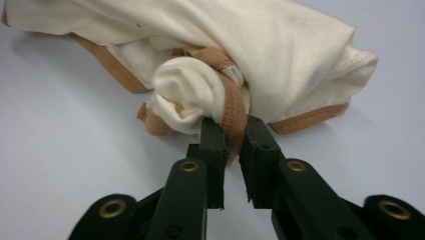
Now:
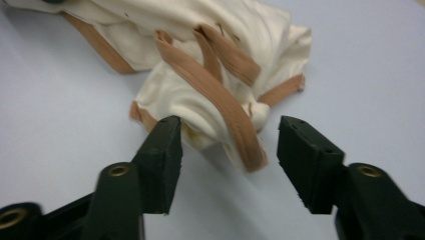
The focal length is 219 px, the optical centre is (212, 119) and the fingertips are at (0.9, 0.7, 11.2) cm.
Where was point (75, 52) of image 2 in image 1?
[86, 74]
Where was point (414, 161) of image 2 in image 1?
out of view
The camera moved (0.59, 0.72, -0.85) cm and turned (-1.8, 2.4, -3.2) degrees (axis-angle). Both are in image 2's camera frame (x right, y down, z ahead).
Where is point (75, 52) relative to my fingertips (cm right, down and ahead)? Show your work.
Match in image 1: (86, 74)
Lens distortion: small
Without the rotation = (86, 74) rotated by (1.8, -2.4, 3.2) degrees = (75, 58)
Parallax in y = 58 - 52 = 6 px, too small to triangulate
Estimated depth ~ 17.3 cm
Right of the camera = (x - centre x) * depth / focal length = (75 - 212) * 17.3 / 219 = -10.8 cm
Down from the camera = (y - centre y) * depth / focal length = (52 - 119) * 17.3 / 219 = -5.3 cm
From the fingertips = (right, down, depth) - fingertips = (-10.8, -5.3, 17.3) - (0.9, 0.7, 11.2) = (-11.7, -6.0, 6.1) cm
Between the fingers? no
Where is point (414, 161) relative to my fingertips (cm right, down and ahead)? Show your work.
Match in image 1: out of view, so can't triangulate
Estimated depth ~ 18.1 cm
Right of the camera ~ 16.9 cm
Down from the camera ~ 3.5 cm
From the fingertips = (right, down, depth) - fingertips = (16.9, 3.5, 18.1) - (0.9, 0.7, 11.2) = (16.0, 2.8, 6.9) cm
Between the fingers? no
